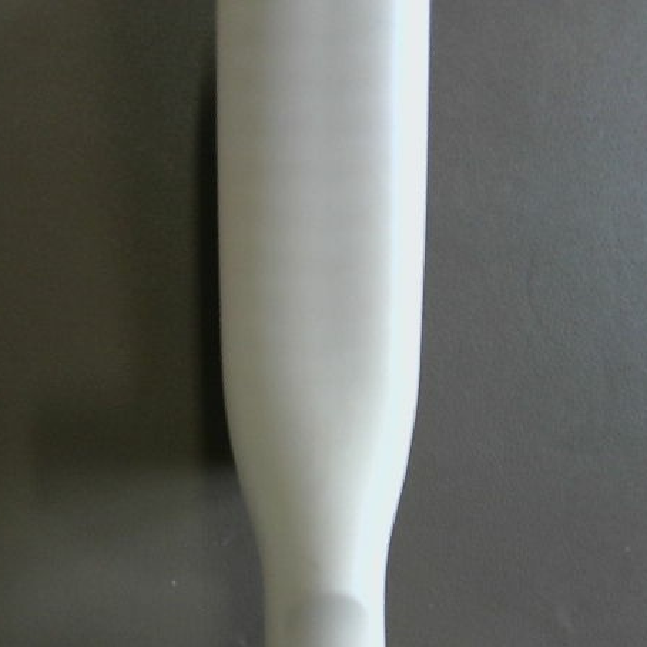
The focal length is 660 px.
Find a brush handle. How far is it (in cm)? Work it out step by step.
Location: (322, 79)
Edges: (223, 342), (419, 342)
Span in the image = 419 - 223 = 196 px
Real span ≈ 4.0 cm
Depth = focal length · real span / span in the image = 660 · 4.0 / 196 = 13.5 cm
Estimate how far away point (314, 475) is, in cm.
12.3
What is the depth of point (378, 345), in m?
0.127
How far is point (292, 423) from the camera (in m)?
0.124
